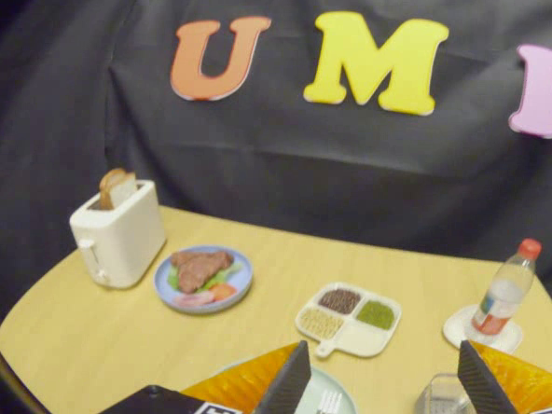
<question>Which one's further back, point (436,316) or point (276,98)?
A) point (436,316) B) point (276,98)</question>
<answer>B</answer>
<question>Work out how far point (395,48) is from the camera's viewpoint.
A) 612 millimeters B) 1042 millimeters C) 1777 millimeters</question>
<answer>A</answer>
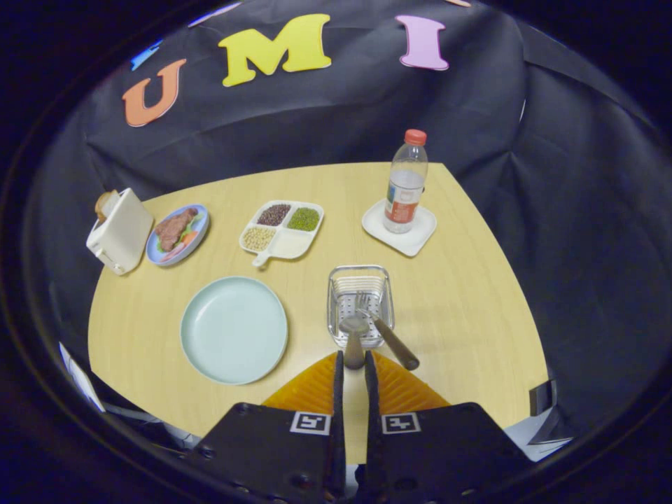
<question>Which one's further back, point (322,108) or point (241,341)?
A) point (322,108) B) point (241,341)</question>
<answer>A</answer>
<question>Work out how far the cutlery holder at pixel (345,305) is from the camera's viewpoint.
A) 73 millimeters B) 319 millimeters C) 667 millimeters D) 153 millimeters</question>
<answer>B</answer>
